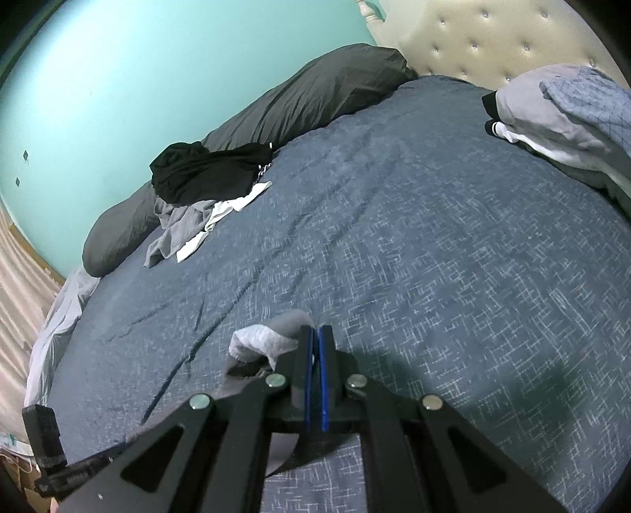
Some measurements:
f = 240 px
Of point 280,245 and point 140,297, the shallower in depth is point 280,245.
The vector from point 111,314 to point 486,359 has a length of 89cm.
Measured from the camera, point 307,460 is 14cm away.
In camera coordinates, point 409,302 has a depth of 20cm.
The distance between the lens and point 372,265 is 25cm.
